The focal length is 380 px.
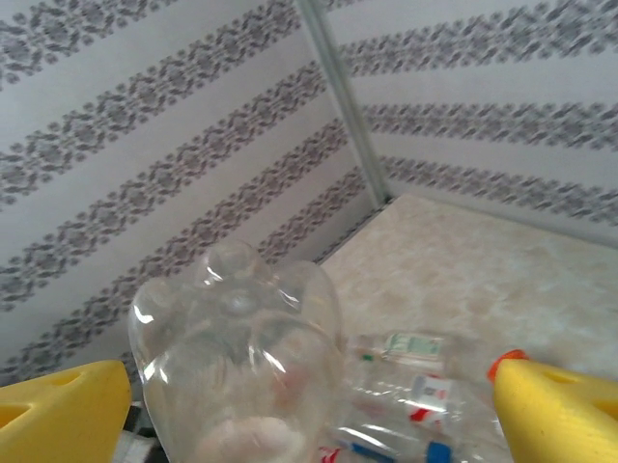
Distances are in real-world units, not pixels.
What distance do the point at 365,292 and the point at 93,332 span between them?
1.693 feet

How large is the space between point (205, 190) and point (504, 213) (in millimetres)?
584

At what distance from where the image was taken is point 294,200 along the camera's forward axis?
0.87 m

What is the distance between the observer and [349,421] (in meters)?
0.54

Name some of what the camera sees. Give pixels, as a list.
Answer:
- bare clear plastic bottle (237, 367)

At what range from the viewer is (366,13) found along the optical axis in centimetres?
67.7

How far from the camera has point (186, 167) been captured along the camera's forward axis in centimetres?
71.2

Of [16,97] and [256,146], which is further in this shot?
[256,146]

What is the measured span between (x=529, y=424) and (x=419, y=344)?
0.48 m

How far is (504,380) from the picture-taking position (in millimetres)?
89

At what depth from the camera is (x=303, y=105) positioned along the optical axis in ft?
2.66

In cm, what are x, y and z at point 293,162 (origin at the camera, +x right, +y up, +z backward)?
(-3.6, 16.1, -83.7)

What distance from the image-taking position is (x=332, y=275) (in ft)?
2.71

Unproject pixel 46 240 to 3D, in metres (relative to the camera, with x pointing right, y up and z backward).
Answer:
(-0.431, -0.008, -0.618)

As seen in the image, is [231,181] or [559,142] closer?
[559,142]

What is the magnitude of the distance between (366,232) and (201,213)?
373mm

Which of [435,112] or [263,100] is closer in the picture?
[435,112]

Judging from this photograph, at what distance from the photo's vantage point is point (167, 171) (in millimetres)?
694
